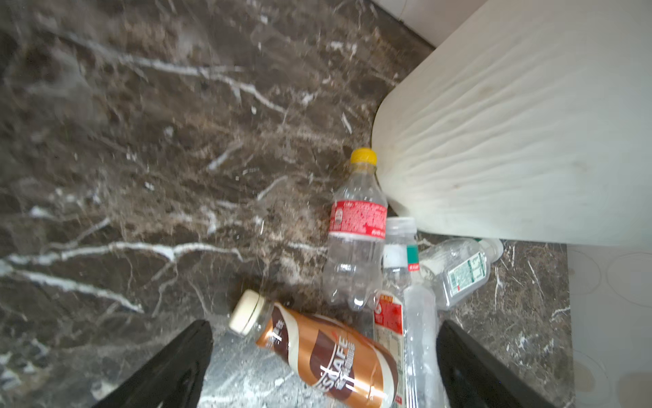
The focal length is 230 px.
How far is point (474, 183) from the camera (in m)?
0.20
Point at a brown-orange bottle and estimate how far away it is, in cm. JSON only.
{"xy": [340, 361], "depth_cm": 19.9}
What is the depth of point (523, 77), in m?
0.15
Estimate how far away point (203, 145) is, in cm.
22.3
